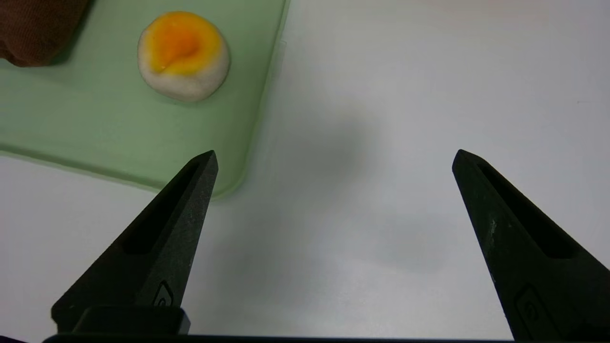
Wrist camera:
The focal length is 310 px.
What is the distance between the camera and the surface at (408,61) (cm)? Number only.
25.3
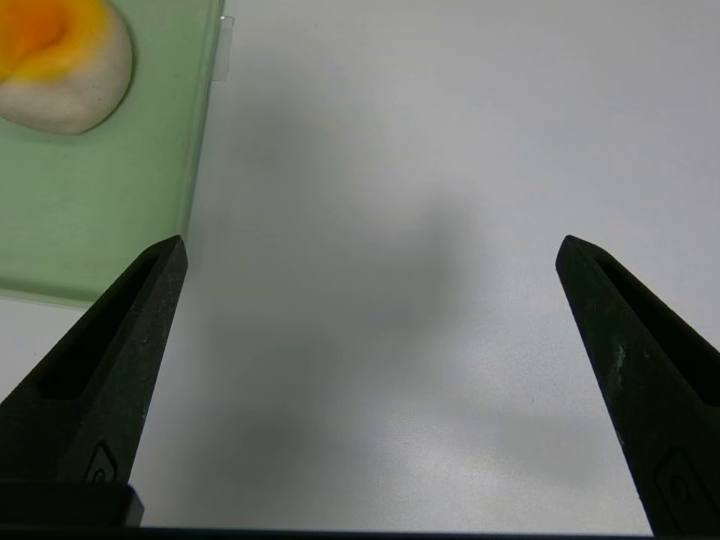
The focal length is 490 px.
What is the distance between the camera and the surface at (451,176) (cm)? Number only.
21.4
